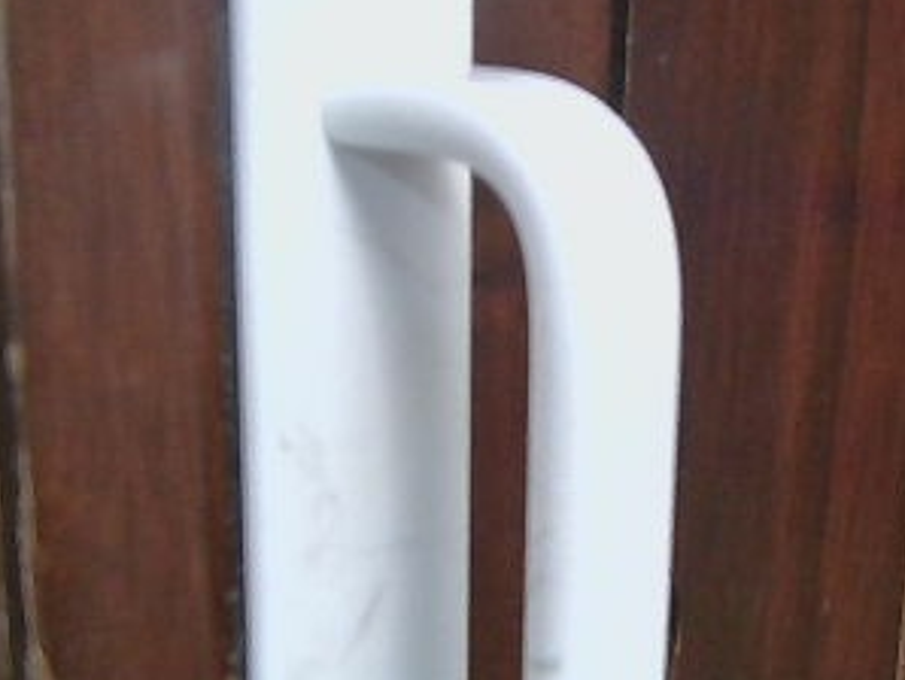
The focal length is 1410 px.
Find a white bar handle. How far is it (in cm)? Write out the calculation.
Position in the image: (359, 92)
Edge pixels: (244, 455), (672, 444)
Apparent size = √((672 - 244)² + (455 - 444)²) = 428 px
Real size ≈ 3.9 cm
Distance from the camera = focal length × real size / apparent size = 1410 × 3.9 / 428 = 12.8 cm
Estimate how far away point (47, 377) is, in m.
0.11
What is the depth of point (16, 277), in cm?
10.9
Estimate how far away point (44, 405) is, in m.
0.11
